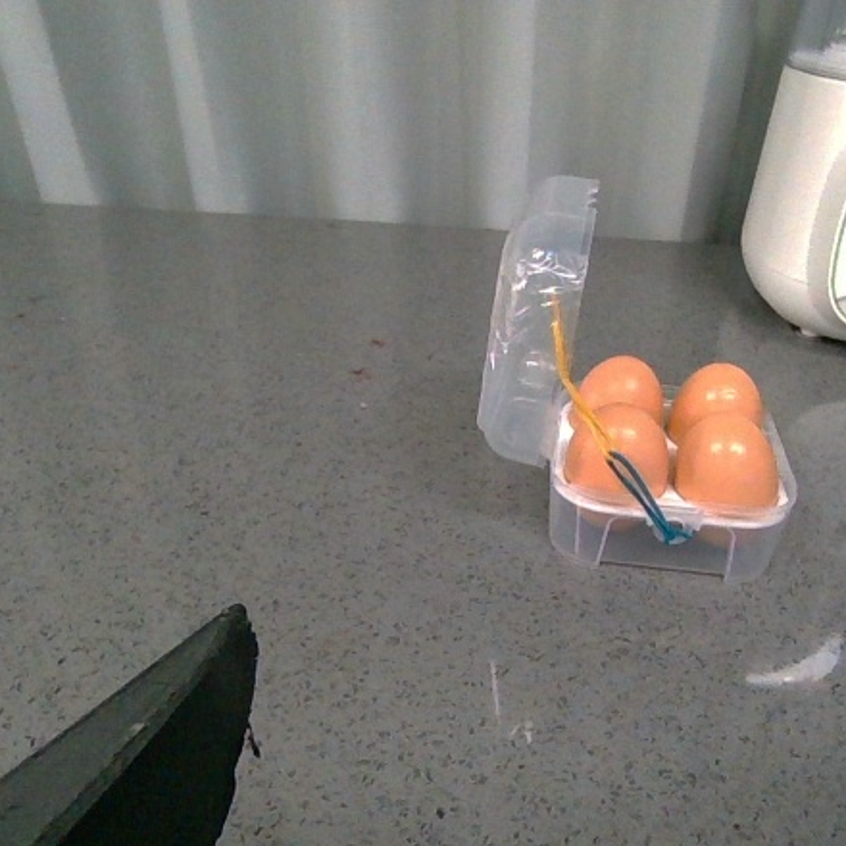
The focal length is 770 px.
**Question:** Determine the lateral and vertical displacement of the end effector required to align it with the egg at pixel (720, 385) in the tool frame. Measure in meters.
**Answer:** right by 0.09m / down by 0.07m

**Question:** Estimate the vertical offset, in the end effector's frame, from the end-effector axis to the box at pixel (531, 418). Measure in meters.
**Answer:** down by 0.07m

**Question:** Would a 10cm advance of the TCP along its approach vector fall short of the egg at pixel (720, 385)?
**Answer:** yes

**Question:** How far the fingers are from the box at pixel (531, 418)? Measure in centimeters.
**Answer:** approx. 23cm

